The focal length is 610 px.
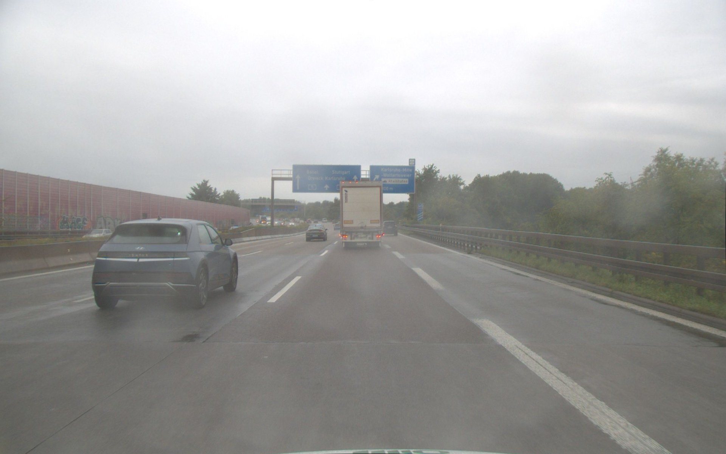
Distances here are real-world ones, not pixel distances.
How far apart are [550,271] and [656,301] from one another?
6.85 meters

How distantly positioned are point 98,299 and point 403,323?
4572 mm

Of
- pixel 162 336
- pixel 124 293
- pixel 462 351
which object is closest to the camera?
pixel 462 351

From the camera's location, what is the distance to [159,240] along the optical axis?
9401mm

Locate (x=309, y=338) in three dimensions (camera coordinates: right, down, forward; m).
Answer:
(-0.81, 1.49, 8.27)

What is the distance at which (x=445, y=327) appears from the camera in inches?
359

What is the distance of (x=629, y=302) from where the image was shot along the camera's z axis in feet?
40.4

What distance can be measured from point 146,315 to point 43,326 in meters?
1.47

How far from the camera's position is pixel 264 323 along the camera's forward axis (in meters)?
9.61

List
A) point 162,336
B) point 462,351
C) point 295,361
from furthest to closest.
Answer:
point 162,336 → point 462,351 → point 295,361

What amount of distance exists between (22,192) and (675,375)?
60.4 metres

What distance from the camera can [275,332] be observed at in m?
8.83

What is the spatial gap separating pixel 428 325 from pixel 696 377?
3.97 meters

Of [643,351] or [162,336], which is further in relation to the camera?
[162,336]

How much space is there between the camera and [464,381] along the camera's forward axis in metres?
6.01

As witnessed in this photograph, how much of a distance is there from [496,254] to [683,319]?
1706 cm

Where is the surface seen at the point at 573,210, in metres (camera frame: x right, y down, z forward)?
(10.42, -0.65, 31.08)

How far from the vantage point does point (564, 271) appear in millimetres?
17790

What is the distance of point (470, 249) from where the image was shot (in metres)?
31.5

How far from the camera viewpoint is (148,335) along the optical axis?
872 centimetres

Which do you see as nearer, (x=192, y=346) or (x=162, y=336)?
(x=192, y=346)

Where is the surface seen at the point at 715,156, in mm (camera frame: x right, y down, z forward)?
(18857, -3458, 33228)

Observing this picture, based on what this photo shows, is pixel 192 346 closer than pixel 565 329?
Yes
